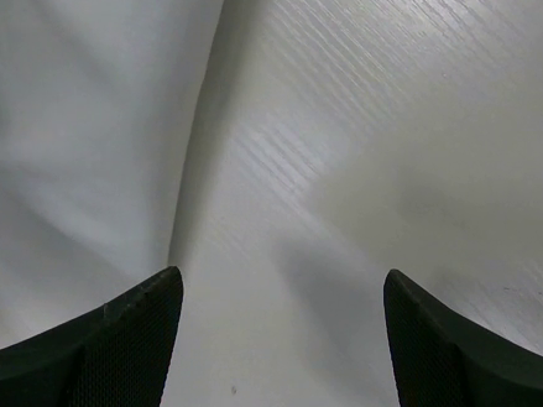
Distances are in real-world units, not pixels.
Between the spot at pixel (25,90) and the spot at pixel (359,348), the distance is 0.185 meters.
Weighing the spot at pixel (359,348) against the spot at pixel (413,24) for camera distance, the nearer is the spot at pixel (413,24).
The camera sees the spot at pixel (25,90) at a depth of 0.227 meters.
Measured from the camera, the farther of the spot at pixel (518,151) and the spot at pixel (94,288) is the spot at pixel (94,288).
